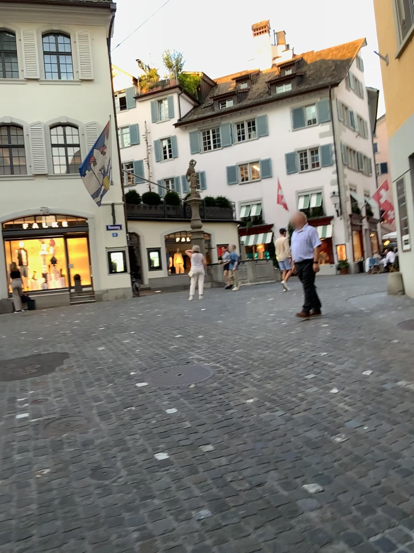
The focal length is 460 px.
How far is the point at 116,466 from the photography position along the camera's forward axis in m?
2.82

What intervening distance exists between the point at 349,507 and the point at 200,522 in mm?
750

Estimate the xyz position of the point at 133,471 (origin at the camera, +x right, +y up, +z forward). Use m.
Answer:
(-0.43, -1.20, 2.76)

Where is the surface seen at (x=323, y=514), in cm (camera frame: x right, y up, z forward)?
(58, -120, 227)

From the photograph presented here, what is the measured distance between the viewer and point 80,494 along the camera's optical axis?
2.53 meters

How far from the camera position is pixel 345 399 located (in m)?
3.69

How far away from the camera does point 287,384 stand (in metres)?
4.14

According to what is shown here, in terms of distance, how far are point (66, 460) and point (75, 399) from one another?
1215 millimetres

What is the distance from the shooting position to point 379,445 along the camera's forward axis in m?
2.92

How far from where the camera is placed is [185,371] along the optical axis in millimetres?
4789

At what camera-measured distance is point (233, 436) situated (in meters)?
3.16

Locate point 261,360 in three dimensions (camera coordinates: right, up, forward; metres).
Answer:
(0.59, -0.97, 4.96)

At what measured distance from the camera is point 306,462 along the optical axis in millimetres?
2764

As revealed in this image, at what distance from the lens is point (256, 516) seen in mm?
2285
